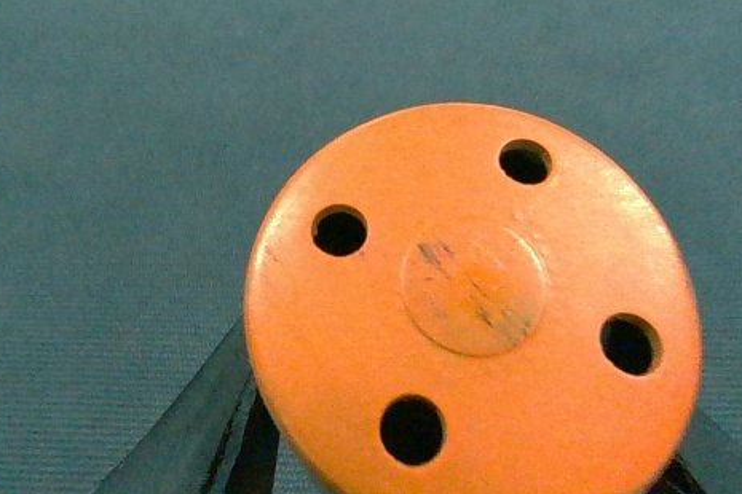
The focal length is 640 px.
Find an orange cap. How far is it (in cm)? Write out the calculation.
Location: (473, 316)
Endpoints: (246, 317), (698, 317)
Size in pixels = 698 - 246 = 452 px
True size ~ 4.6 cm
Depth = focal length * true size / size in pixels = 640 * 4.6 / 452 = 6.5 cm
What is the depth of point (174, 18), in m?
0.383
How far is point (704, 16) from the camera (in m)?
0.360
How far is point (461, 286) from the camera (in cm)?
6.5
